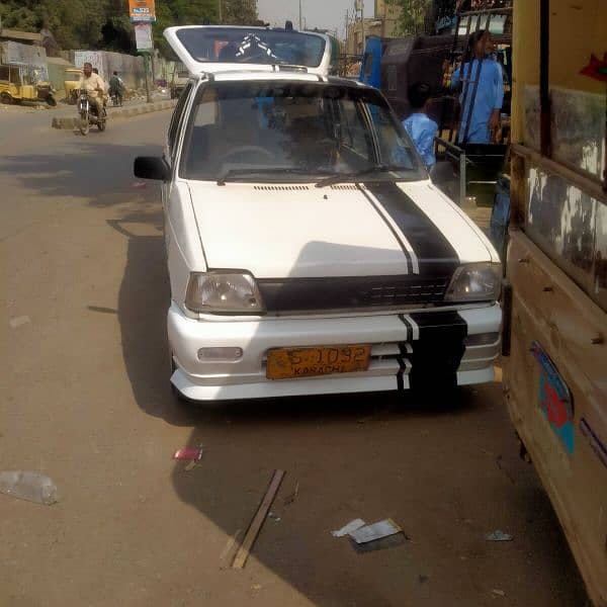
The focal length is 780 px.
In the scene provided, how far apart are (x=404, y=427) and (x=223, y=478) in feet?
3.46

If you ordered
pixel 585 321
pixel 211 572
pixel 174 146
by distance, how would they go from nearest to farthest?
pixel 585 321
pixel 211 572
pixel 174 146

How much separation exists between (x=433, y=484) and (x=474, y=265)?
1.14 meters

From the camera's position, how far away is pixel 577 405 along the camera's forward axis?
7.58 ft

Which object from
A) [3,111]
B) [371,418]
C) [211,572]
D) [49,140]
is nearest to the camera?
[211,572]

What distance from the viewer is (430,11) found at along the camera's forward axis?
61.9 feet

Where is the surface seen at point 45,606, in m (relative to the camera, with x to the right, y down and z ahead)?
(-0.90, 1.05, 2.71)

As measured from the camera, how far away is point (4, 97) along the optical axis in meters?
33.1

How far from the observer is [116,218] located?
32.1 feet

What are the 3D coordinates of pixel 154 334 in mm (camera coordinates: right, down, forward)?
(-1039, 215, 5457)

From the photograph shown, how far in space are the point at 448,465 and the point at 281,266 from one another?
4.06ft

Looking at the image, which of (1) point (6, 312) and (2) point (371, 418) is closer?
(2) point (371, 418)

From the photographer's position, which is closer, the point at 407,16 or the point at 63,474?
the point at 63,474

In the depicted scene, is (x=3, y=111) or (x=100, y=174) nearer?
(x=100, y=174)

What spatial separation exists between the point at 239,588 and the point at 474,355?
1818 mm

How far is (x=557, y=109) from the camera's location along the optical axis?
251 centimetres

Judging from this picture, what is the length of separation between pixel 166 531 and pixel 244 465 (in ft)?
2.03

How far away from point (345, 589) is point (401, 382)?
4.49 ft

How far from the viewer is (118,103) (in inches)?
1382

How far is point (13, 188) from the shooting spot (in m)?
11.6

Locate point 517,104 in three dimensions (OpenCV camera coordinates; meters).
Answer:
(0.81, -0.76, 2.98)

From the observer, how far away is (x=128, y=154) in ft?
54.3

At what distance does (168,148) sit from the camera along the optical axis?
20.0 ft
